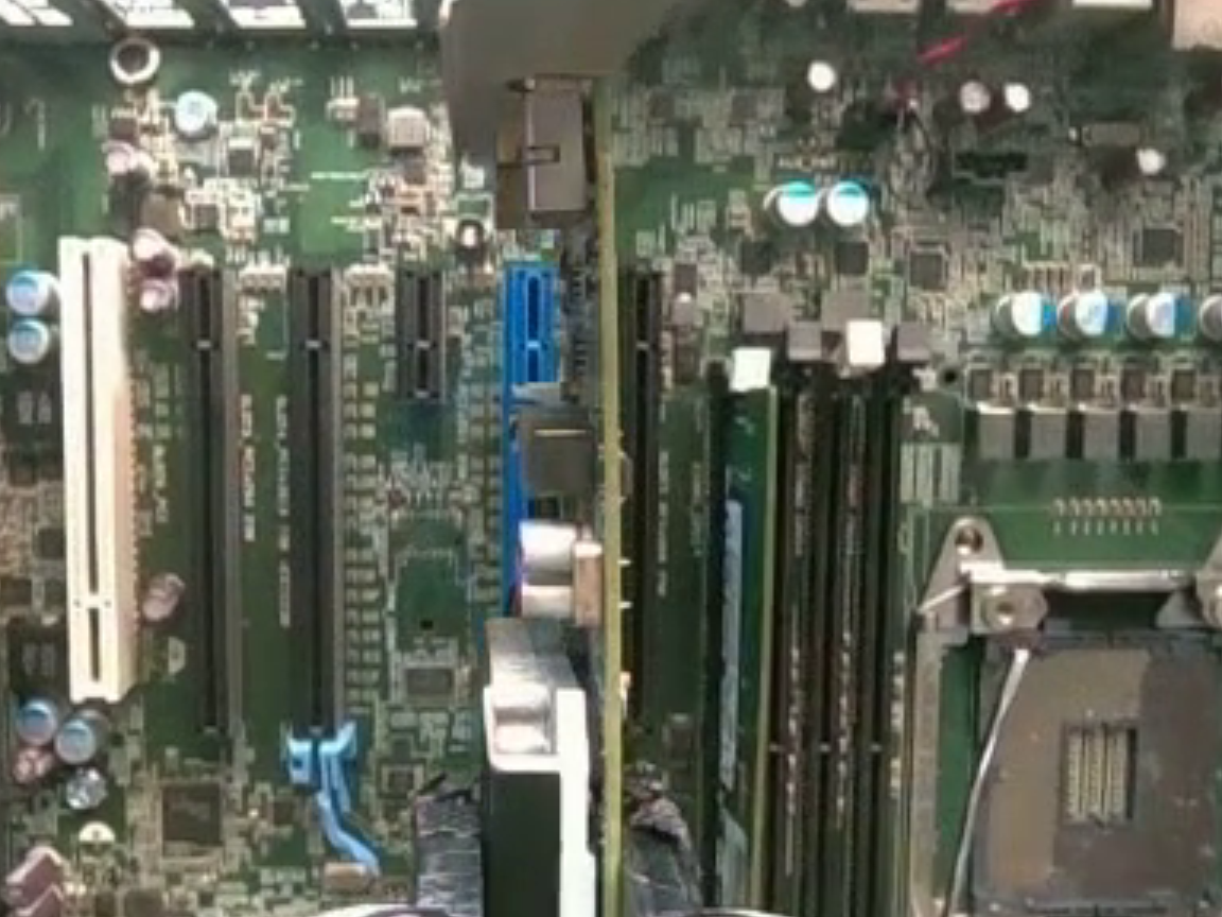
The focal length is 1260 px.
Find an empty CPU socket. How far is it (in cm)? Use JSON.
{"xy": [1089, 768], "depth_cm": 25.2}
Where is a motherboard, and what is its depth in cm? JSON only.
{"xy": [393, 593], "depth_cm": 24.8}
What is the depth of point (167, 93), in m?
0.240
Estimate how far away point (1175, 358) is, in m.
0.246
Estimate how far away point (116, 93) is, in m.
0.239
